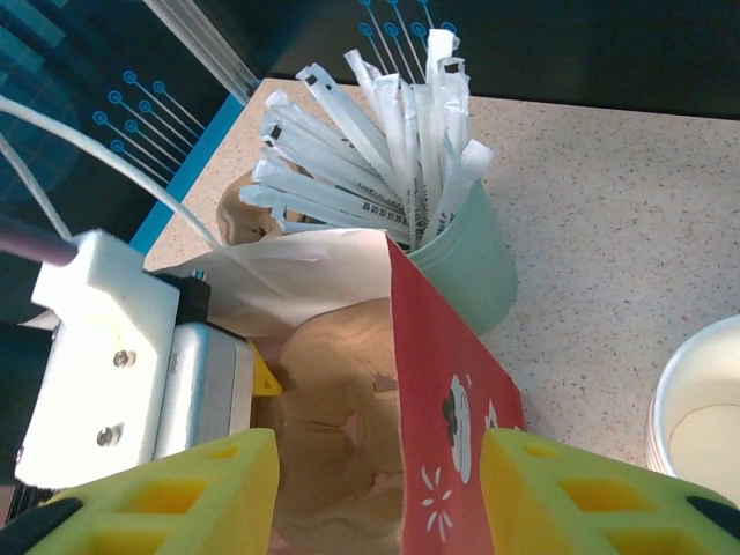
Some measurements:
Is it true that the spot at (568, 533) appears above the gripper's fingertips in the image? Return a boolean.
False.
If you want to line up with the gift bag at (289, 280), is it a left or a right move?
Left.
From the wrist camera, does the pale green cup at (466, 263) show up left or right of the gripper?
Right.
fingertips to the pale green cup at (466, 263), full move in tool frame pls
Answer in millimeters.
Right by 61 mm, then down by 51 mm, then forward by 210 mm.
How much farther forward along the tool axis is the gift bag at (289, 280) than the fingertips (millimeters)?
Roughly 112 mm.
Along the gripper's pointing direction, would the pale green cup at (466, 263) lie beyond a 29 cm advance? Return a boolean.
False
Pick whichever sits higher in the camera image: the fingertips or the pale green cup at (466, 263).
The pale green cup at (466, 263).
